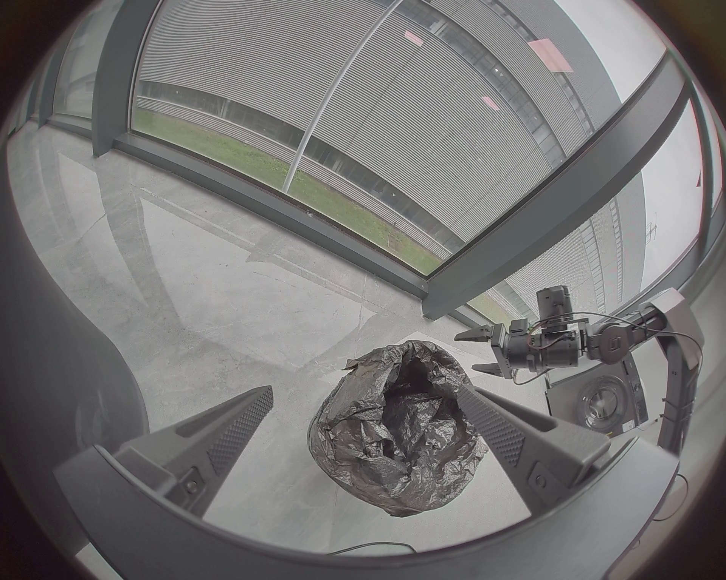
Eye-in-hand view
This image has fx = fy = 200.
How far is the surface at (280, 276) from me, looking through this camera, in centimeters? 48.0 cm
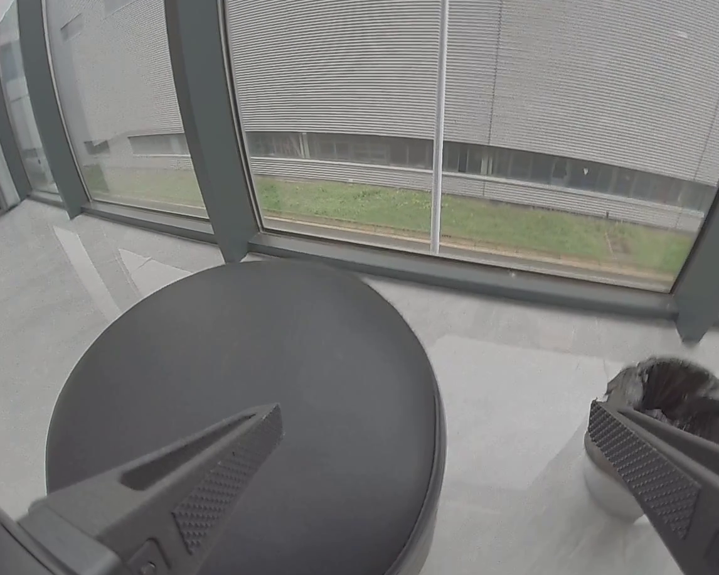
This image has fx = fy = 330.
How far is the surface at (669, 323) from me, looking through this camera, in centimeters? 66.1 cm
